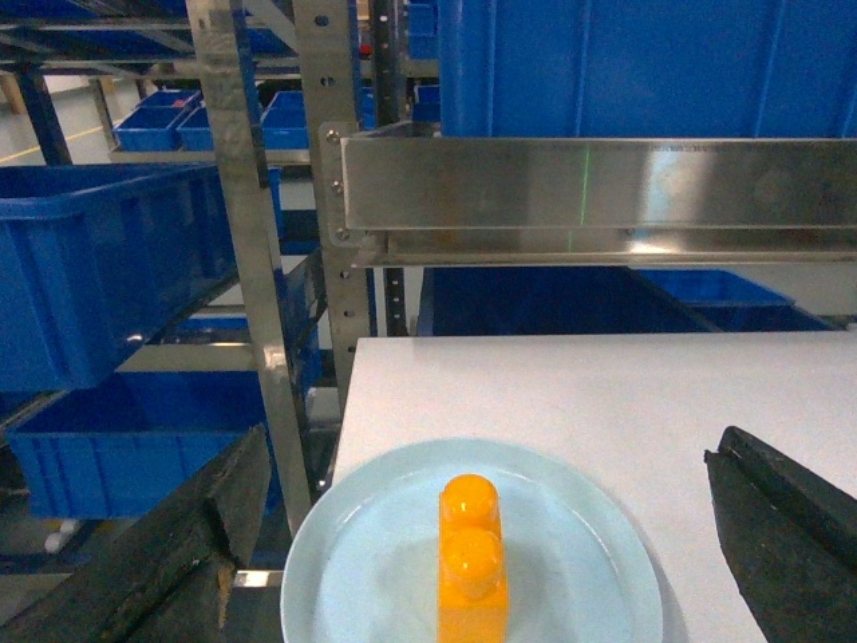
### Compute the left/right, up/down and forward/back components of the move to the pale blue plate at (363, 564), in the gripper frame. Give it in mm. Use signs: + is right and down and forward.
(-46, 180, 111)

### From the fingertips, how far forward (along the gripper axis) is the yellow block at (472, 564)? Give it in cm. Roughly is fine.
7

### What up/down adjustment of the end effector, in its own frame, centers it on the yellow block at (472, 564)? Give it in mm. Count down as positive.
127

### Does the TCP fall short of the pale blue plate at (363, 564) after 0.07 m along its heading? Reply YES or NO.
YES

